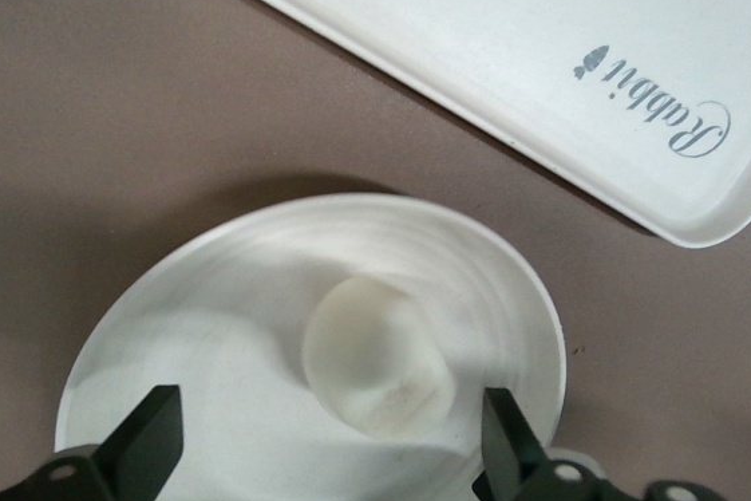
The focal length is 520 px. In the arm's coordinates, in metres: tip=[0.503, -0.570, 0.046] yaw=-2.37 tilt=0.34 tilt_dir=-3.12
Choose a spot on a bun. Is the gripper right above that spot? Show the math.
Bun: at (374, 355)
Spot straight below the gripper: (314, 363)
Error right in the picture ≈ 0.020 m
Error up in the picture ≈ 0.005 m
Picture right, in the arm's axes = (cos(yaw), sin(yaw)) = (cos(-2.37), sin(-2.37)) = (-0.717, -0.697)
Picture up, in the arm's axes = (-sin(yaw), cos(yaw)) = (0.697, -0.717)
Move = error right * picture right + error up * picture up = 0.020 * (-0.717, -0.697) + 0.005 * (0.697, -0.717) = (-0.011, -0.018) m
New position = tip + move = (0.503, -0.570) + (-0.011, -0.018) = (0.492, -0.588) m
Distance to move = sqrt((-0.011)^2 + (-0.018)^2) = 0.021 m
Lined up (within 0.02 m)? 0.021 >= 0.02, so no
